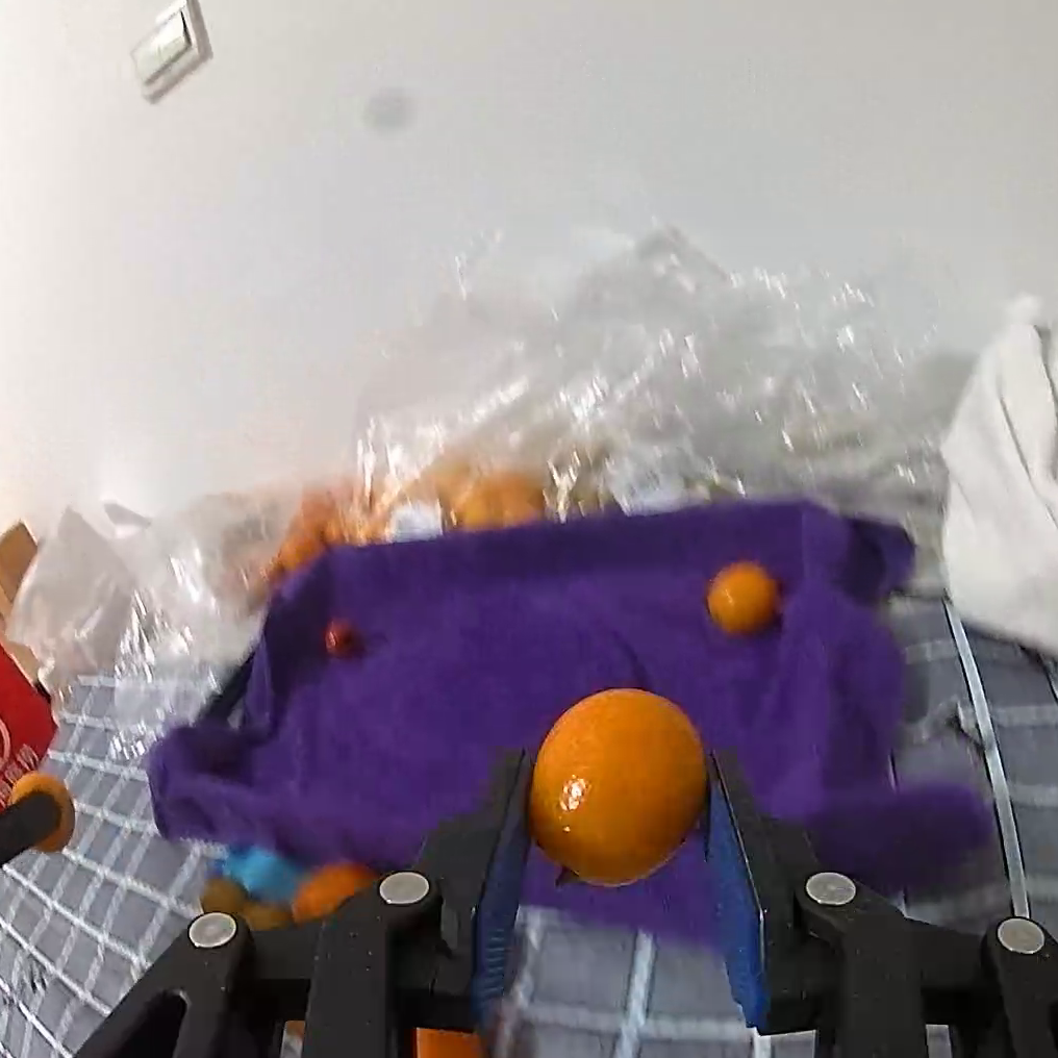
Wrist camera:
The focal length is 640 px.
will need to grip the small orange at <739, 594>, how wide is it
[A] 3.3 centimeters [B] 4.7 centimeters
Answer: A
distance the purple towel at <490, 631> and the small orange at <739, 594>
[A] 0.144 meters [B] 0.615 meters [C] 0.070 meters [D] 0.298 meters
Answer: A
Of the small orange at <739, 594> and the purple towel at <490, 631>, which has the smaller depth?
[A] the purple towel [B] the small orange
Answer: B
